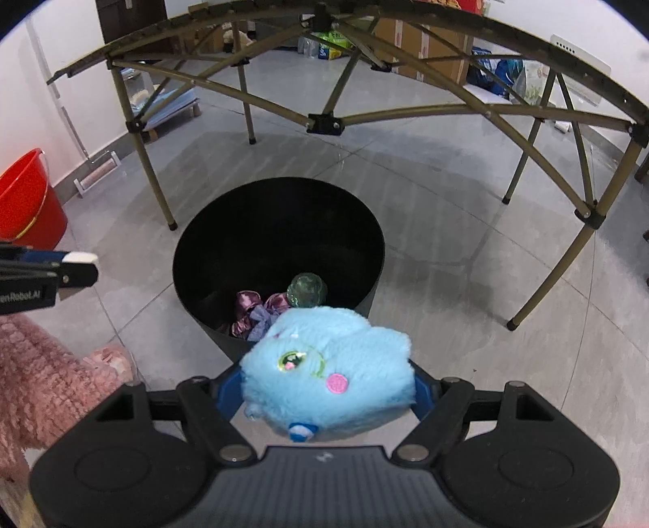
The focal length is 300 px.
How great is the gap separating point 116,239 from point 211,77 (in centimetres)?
147.3

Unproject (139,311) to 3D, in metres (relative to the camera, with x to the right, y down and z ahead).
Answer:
(-0.410, 0.039, 0.570)

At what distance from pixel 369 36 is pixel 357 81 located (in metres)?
1.37

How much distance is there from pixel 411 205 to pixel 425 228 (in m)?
0.08

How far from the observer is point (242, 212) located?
0.37 meters

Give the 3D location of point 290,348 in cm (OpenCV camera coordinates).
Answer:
(-1.5, 2.3, 12.3)

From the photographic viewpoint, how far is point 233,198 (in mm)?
346

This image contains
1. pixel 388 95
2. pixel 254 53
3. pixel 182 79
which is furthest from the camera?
pixel 388 95

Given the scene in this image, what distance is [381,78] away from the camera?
1341mm

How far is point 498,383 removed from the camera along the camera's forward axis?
483 mm

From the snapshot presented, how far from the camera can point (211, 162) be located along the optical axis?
2.823 ft

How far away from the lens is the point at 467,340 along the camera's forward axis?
20.90 inches

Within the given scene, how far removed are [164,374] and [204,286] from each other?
26.4 cm

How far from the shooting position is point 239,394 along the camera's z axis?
0.373ft

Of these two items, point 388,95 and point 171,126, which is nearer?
point 171,126

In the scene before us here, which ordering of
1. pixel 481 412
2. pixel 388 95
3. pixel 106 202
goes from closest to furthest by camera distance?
pixel 481 412
pixel 106 202
pixel 388 95

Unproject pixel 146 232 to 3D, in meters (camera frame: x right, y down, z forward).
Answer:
(-0.486, -0.165, 0.699)

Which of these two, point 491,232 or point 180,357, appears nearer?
point 180,357

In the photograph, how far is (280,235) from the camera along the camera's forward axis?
16.88 inches

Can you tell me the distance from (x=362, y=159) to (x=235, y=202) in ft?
2.02

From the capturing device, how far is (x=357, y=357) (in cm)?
11.7

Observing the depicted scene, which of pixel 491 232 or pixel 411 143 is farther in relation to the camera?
pixel 411 143

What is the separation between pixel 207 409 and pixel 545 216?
101.3 cm
